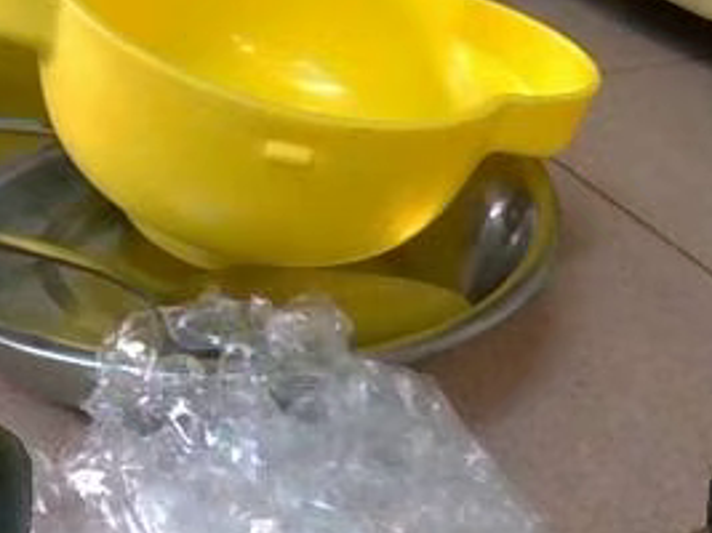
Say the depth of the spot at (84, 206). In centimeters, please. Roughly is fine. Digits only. 27
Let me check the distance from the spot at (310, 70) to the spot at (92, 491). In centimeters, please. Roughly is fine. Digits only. 18
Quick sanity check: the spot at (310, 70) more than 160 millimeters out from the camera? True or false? true
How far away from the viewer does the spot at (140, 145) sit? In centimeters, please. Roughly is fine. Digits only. 21
